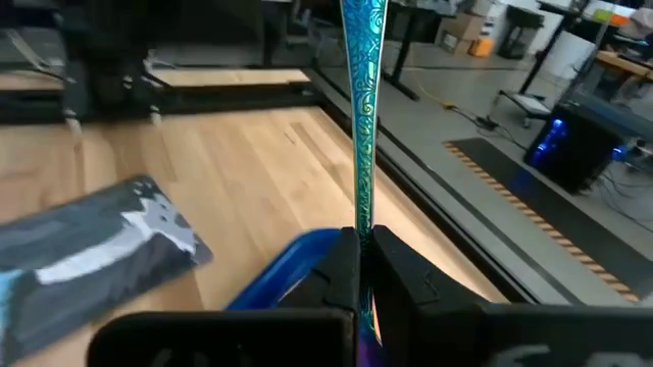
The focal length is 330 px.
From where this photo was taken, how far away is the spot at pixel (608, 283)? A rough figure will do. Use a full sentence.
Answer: The scene depth at the spot at pixel (608, 283) is 1.7 meters.
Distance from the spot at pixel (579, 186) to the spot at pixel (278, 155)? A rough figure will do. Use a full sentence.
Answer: The distance separating the spot at pixel (278, 155) and the spot at pixel (579, 186) is roughly 2.5 meters.
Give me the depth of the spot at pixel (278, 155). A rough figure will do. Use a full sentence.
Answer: The scene depth at the spot at pixel (278, 155) is 0.5 meters.
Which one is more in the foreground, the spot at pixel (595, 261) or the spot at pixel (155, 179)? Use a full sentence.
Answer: Comparing how far the spot at pixel (595, 261) and the spot at pixel (155, 179) are from the camera, the nearer is the spot at pixel (155, 179).
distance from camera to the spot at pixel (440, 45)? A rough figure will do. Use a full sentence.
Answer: The spot at pixel (440, 45) is at a depth of 5.2 meters.
